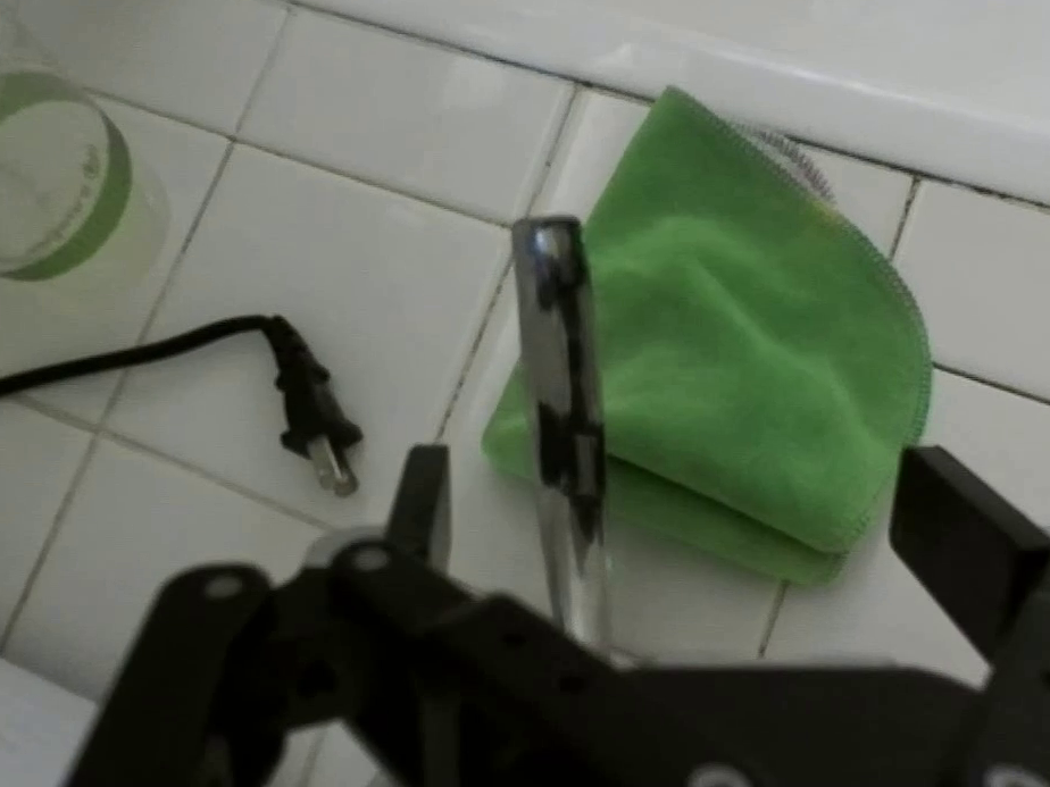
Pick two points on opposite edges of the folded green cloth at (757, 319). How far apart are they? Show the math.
True span ~ 12.0 cm
Opposite edges: (658, 533), (822, 180)
Span in pixels = sqrt((822 - 658)**2 + (533 - 180)**2) = 389 px
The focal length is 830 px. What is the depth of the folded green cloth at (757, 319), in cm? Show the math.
Distance = focal length * true span / span in pixels = 830 * 12.0 / 389 = 25.6 cm
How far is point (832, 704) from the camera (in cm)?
9.0
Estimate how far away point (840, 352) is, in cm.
24.2
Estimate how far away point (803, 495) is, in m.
0.22
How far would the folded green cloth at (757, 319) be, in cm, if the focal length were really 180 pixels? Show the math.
Distance = focal length * true span / span in pixels = 180 * 12.0 / 389 = 5.6 cm
